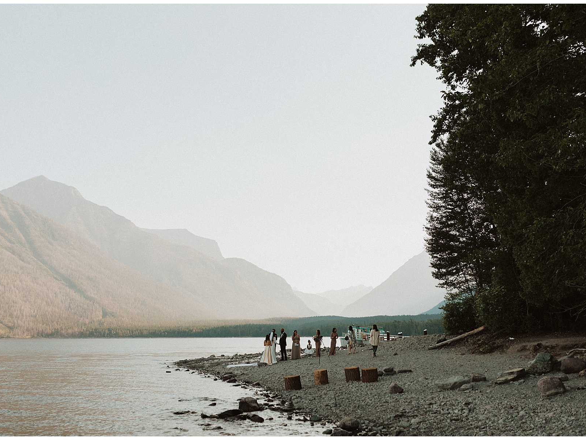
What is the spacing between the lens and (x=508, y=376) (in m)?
15.8

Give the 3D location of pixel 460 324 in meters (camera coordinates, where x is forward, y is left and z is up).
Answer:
(31.55, -11.83, -7.39)

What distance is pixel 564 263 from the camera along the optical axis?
47.5 feet

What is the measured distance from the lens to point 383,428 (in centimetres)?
1260

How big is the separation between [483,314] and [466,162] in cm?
980

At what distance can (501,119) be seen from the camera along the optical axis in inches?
702

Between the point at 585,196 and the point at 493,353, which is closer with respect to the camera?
the point at 585,196

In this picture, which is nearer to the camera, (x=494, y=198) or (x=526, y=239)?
(x=526, y=239)

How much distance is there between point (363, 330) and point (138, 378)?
1238 inches

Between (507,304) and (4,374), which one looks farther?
(4,374)

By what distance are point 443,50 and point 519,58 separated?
7.11 metres

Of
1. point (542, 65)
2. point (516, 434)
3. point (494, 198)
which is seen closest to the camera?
point (516, 434)

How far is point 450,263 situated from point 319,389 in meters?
21.2

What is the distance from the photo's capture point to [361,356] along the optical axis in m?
31.3

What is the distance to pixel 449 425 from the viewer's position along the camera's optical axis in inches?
484

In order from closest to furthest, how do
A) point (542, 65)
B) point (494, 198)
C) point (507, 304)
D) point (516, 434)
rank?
point (516, 434) → point (542, 65) → point (494, 198) → point (507, 304)

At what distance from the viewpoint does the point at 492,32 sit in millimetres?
15606

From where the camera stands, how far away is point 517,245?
1852cm

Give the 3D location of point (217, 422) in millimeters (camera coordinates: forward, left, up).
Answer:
(15402, 2619, -7029)

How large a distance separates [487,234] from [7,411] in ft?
104

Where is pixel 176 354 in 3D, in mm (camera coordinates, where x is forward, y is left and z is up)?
(77600, 20475, -23591)

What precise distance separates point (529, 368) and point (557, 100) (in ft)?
30.8

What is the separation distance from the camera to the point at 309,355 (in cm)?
3842
